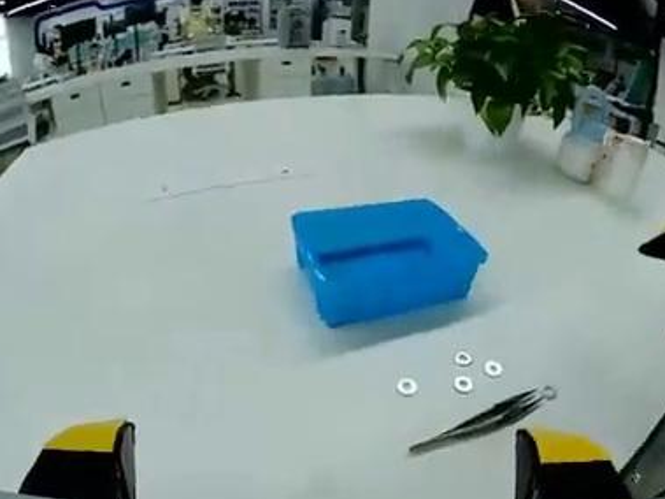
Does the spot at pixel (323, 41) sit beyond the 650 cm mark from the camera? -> no
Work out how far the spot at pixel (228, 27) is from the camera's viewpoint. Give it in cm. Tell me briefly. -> That's 417 cm.
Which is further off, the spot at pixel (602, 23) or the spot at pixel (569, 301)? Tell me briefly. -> Farther: the spot at pixel (602, 23)
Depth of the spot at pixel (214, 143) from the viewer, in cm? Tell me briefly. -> Looks like 71 cm.
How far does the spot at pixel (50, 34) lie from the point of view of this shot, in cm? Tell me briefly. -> About 308 cm from the camera.
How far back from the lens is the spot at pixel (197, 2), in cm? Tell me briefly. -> 391 cm from the camera.
